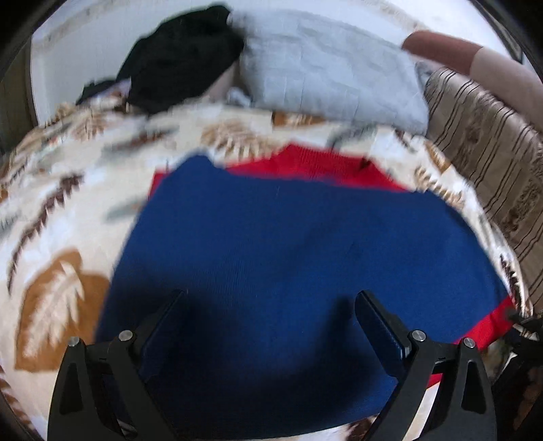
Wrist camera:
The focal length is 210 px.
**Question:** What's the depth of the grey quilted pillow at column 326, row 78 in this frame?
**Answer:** around 35.1 centimetres

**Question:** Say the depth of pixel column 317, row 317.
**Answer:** around 11.2 centimetres

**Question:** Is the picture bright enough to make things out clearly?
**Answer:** Yes, the scene is well lit and the main things are easy to make out.

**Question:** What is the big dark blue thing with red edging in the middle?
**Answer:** It looks like a piece of blue and red fabric, perhaps a garment, spread out on the bedding.

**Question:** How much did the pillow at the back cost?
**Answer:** Can't tell from the photo.

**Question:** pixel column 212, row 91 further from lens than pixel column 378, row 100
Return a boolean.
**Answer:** true

